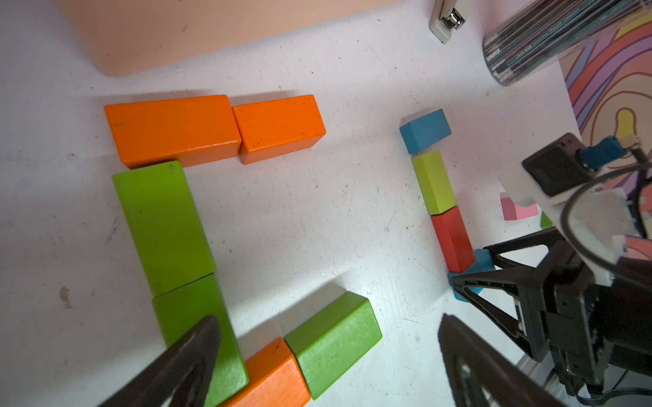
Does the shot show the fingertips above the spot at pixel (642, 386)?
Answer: yes
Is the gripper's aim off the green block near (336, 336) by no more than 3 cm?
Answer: no
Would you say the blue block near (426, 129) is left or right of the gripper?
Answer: right
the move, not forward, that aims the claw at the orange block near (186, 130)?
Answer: left by 7.6 cm / up by 6.4 cm
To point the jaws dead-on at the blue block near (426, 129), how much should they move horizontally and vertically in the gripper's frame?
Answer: right by 10.3 cm / up by 4.3 cm
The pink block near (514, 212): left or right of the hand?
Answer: right
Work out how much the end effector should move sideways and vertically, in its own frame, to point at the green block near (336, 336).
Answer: right by 0.6 cm / down by 5.2 cm
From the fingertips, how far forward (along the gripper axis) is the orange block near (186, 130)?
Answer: 6.4 cm
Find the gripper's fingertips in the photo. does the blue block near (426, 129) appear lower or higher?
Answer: higher
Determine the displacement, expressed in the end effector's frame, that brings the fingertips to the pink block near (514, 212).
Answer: right by 24.4 cm / down by 5.9 cm / forward by 19.3 cm
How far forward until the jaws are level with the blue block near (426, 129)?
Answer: 17.7 cm
